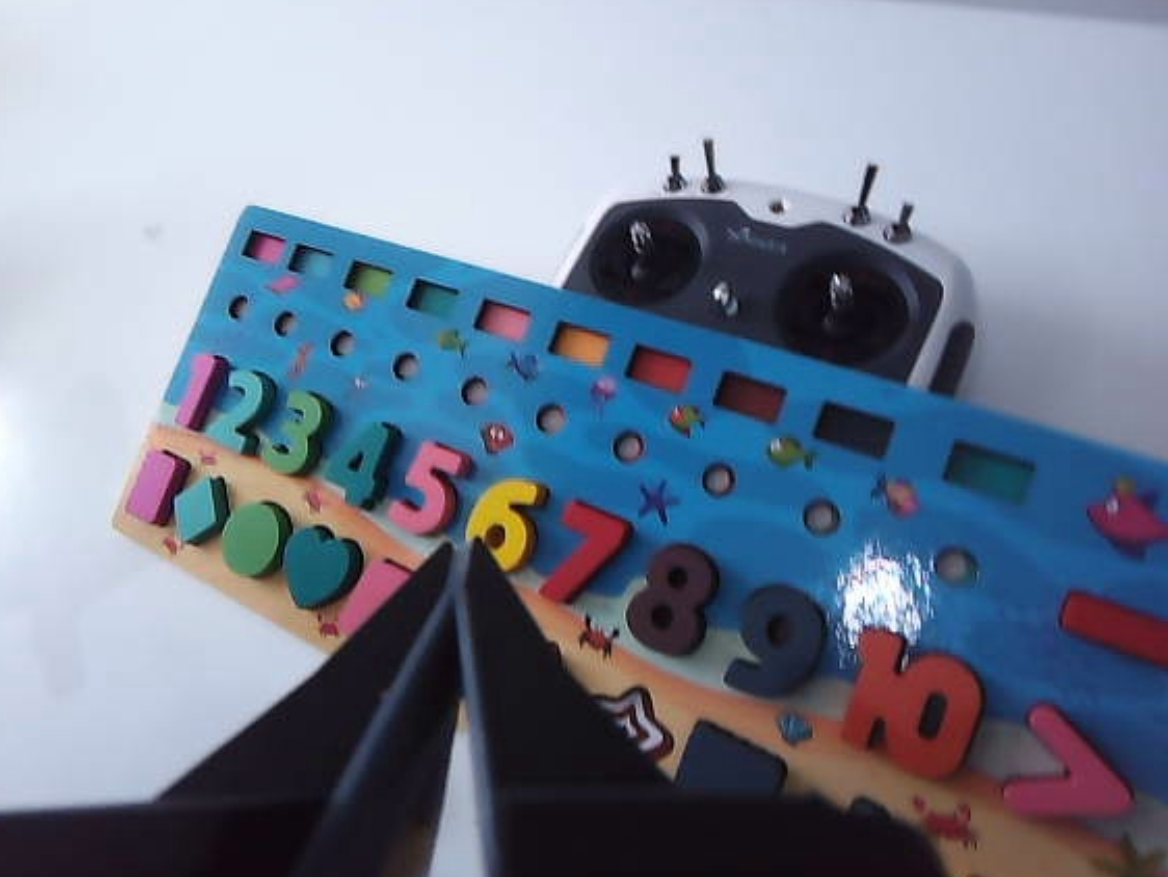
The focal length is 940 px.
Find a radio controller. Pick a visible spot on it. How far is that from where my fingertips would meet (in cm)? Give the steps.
Where the fingertips would meet: pixel (460, 570), depth ≈ 13.7 cm
Radio controller: pixel (767, 283), depth ≈ 39.0 cm
Forward = object depth − fingertip depth = 39.0 − 13.7 = 25.3 cm
Right of the fingertips ≈ 11.1 cm
Down from the fingertips ≈ -7.4 cm
Distance = √(forward² + right² + down²) = √(25.3² + 11.1² + (-7.4)²) = 28.6 cm
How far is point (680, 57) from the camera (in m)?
0.568
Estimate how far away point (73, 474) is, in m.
0.524
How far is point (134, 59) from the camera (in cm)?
73.5
